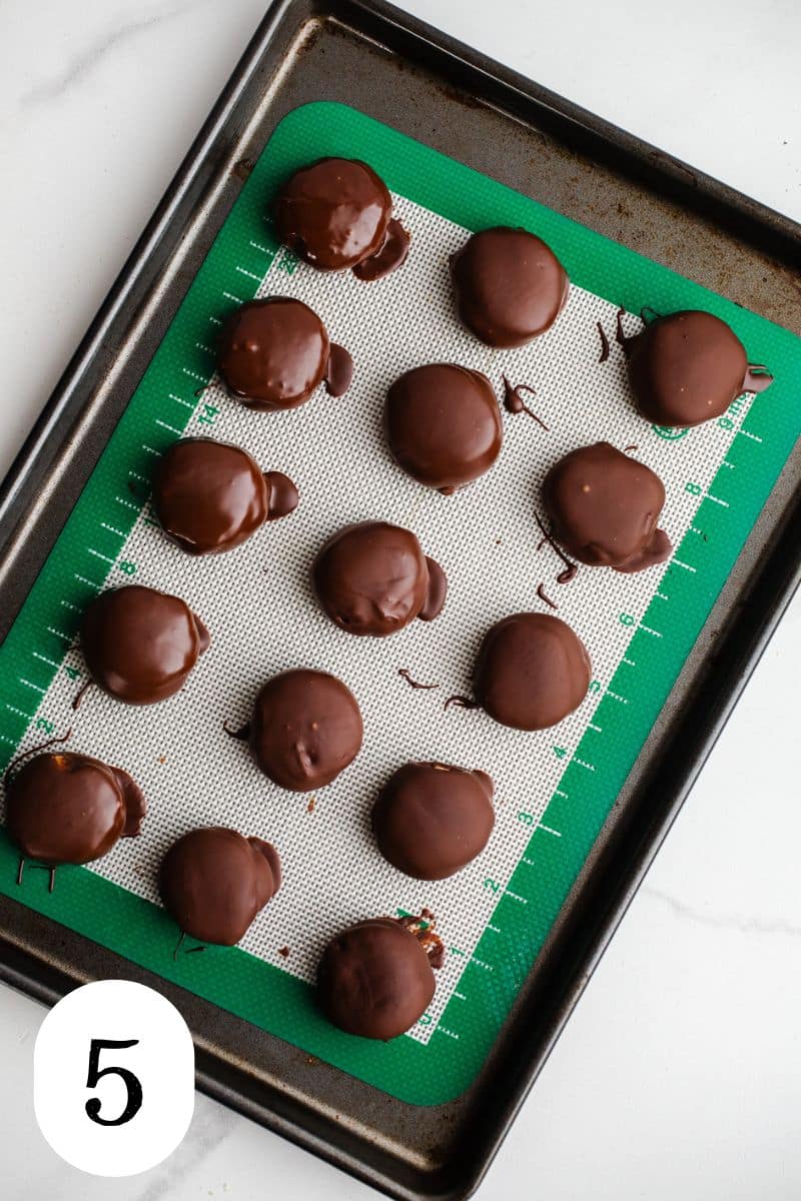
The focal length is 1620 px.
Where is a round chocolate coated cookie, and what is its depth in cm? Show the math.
Location: (214, 494)
Endpoints: (152, 486), (293, 508)
Size in pixels = sqrt((293 - 152)**2 + (508 - 486)**2) = 143 px
Physical size ~ 4.8 cm
Distance = focal length * physical size / size in pixels = 1620 * 4.8 / 143 = 54.4 cm
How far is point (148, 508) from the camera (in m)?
0.559
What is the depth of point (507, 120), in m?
0.573
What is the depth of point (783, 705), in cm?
58.8
